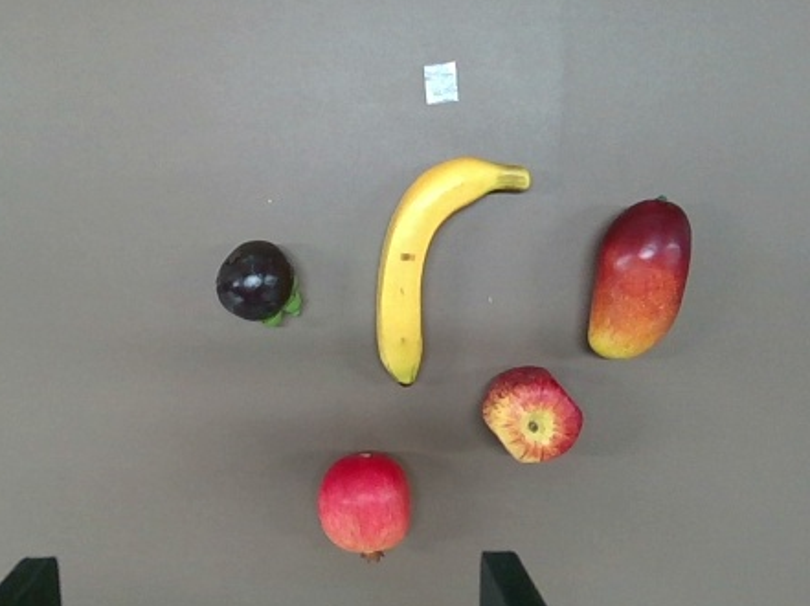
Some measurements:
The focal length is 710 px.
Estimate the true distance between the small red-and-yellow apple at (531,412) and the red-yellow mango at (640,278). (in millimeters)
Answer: 123 mm
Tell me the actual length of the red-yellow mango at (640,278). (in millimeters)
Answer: 115 mm
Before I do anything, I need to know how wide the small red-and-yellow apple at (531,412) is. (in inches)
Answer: 3.0 in
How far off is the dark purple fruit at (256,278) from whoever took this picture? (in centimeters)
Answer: 54.3 cm
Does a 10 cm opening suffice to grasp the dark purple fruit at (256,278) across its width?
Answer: Yes
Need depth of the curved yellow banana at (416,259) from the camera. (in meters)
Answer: 0.540 m
